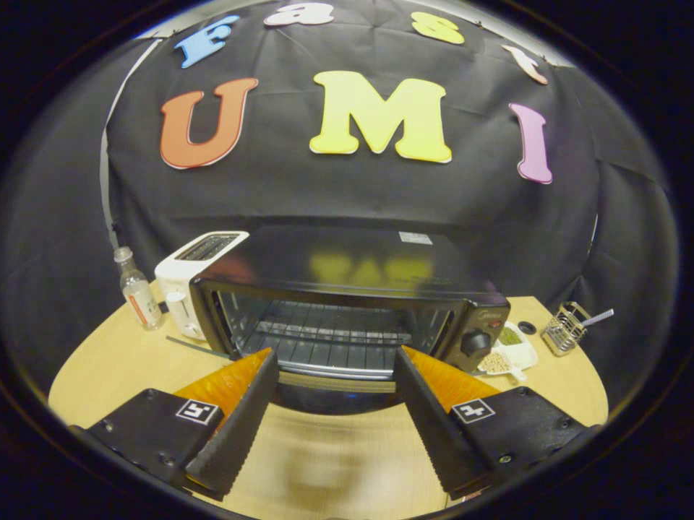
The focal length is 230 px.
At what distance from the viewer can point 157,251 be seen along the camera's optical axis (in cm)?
55.2

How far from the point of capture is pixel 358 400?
0.258 metres

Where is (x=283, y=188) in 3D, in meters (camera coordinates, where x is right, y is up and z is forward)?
(-0.150, 0.197, 0.522)

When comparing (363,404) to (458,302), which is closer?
(458,302)

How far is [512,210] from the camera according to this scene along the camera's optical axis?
0.535 metres

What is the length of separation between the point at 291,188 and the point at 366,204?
18.3cm

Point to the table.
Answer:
(107, 368)

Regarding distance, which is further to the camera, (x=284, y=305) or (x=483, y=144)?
(x=483, y=144)

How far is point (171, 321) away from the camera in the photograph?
372 mm

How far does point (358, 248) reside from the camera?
314mm

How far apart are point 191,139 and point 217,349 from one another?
60.9 cm

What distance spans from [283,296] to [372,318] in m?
0.211

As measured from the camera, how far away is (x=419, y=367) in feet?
0.381

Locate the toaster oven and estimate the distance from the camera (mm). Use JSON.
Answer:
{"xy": [347, 303], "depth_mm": 204}

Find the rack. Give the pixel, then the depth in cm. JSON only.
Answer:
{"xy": [324, 336], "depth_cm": 33.1}

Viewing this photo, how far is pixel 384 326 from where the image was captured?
1.157ft

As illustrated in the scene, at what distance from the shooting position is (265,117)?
1.464 ft

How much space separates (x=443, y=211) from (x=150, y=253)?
0.875 meters

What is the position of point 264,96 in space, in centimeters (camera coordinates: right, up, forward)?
(-20.6, 48.5, 41.8)

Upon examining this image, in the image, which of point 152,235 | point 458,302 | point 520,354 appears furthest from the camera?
point 152,235
